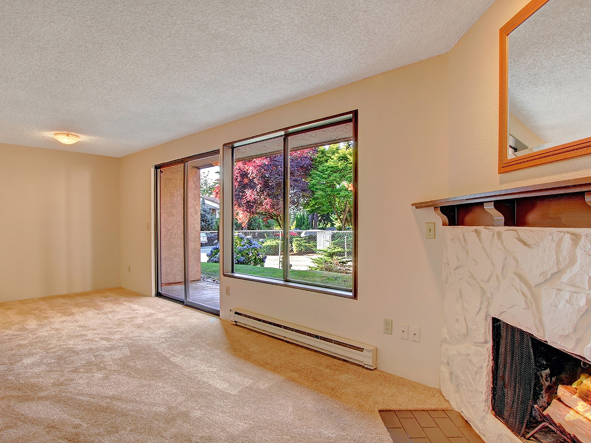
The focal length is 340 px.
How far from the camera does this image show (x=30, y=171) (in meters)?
4.90

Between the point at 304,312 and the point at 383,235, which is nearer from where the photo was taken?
the point at 383,235

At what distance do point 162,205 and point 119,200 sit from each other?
994 millimetres

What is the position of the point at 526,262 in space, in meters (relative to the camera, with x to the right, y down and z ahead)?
(1.02, 0.18, 1.51)

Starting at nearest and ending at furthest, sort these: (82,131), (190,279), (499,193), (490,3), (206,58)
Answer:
(499,193) < (490,3) < (206,58) < (82,131) < (190,279)

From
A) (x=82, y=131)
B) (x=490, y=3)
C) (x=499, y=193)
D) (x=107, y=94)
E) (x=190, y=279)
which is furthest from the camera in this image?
(x=190, y=279)

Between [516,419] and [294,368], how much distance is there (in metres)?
1.45

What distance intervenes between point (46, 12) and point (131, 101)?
1.37 metres

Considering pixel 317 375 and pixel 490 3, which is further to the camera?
pixel 317 375

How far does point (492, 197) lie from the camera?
1.54 m

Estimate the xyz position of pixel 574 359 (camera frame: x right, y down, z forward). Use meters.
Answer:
(1.15, 0.57, 1.41)

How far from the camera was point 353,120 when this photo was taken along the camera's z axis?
9.01 ft

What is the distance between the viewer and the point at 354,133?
2.74m

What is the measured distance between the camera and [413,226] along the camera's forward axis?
7.92 feet

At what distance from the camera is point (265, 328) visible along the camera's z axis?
332cm

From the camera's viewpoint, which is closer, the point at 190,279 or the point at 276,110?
the point at 276,110

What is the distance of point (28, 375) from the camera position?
2432 mm

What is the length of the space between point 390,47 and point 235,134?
2.06 m

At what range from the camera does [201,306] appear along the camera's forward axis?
14.4 feet

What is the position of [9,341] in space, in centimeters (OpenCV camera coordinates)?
(-271, 114, 313)

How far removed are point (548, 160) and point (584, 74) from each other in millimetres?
329

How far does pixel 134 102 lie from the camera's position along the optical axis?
3147 millimetres

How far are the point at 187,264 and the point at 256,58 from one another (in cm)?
313
